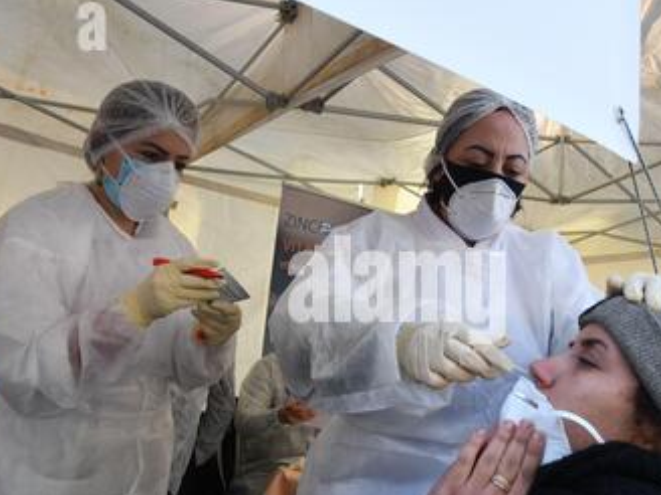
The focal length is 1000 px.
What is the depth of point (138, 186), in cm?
213.9
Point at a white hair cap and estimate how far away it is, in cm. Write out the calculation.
Pixel: (472, 115)
Edges: (436, 135), (529, 109)
Size in pixels = √((529 − 436)² + (135 − 109)²) = 97 px
Physical size ≈ 19.7 cm
Depth = focal length × physical size / size in pixels = 1000 × 19.7 / 97 = 203.1 cm
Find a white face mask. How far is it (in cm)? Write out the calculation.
Pixel: (545, 419)
Edges: (510, 391), (603, 441)
Size in pixels = √((603 − 510)² + (441 − 391)²) = 106 px
Physical size ≈ 16.7 cm
Depth = focal length × physical size / size in pixels = 1000 × 16.7 / 106 = 157.5 cm
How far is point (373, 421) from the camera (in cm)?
197.5
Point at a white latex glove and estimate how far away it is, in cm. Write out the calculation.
Pixel: (448, 353)
Edges: (398, 349), (512, 363)
Size in pixels = √((512 − 398)² + (363 − 349)²) = 115 px
Physical size ≈ 19.1 cm
Depth = focal length × physical size / size in pixels = 1000 × 19.1 / 115 = 166.1 cm
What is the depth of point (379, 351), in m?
1.756
